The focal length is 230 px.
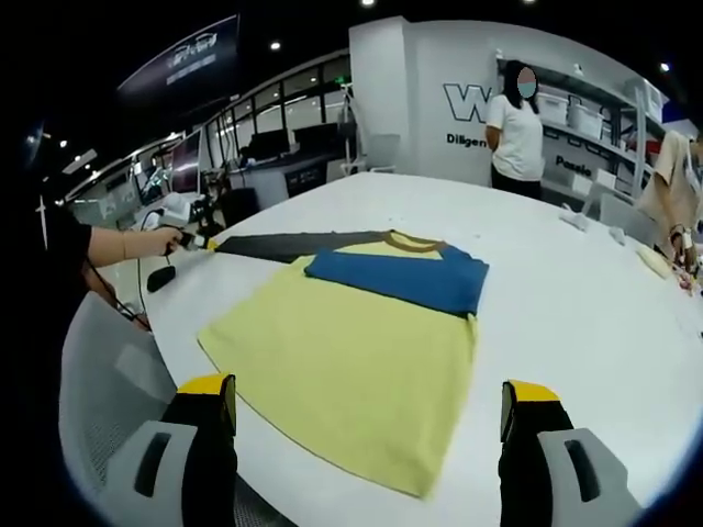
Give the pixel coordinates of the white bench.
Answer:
(571,296)

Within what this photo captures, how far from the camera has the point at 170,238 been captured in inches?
14.69

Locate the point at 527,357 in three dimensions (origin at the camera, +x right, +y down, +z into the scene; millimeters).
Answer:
(209, 105, 229)

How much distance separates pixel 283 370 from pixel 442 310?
22.4cm

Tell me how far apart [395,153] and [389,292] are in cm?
218.7

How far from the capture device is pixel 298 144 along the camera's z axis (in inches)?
133.88

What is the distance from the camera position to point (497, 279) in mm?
366

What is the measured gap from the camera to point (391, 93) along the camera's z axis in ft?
6.266

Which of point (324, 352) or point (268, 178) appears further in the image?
point (268, 178)

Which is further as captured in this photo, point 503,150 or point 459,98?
point 459,98

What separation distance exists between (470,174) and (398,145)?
907 millimetres

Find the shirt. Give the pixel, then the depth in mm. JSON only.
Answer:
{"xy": [363, 329], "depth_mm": 297}

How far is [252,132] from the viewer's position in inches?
155.26

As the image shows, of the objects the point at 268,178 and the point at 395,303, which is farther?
the point at 268,178

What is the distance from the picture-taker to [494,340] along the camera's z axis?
26.1cm

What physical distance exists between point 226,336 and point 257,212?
253.6cm

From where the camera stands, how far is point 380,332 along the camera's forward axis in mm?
291

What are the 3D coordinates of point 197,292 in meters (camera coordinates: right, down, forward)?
(-0.346, 0.036, 0.389)

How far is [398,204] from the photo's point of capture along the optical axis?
0.708m
